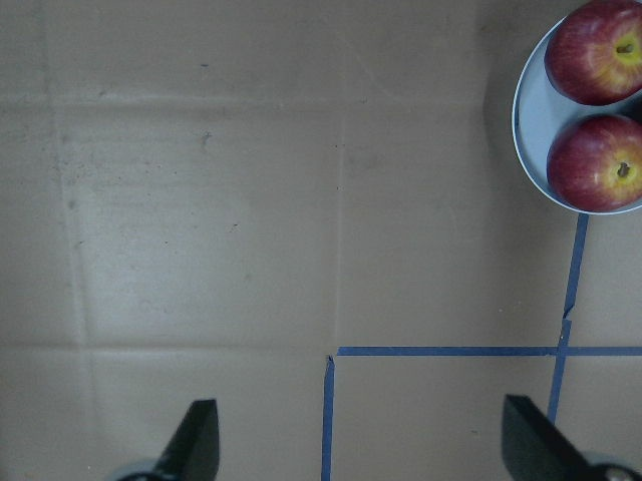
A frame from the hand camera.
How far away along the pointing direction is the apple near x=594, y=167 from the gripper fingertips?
Approx. 0.216 metres
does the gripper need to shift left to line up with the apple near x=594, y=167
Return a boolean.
False
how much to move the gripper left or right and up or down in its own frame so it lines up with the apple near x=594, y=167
Right 0.198 metres, up 0.094 metres
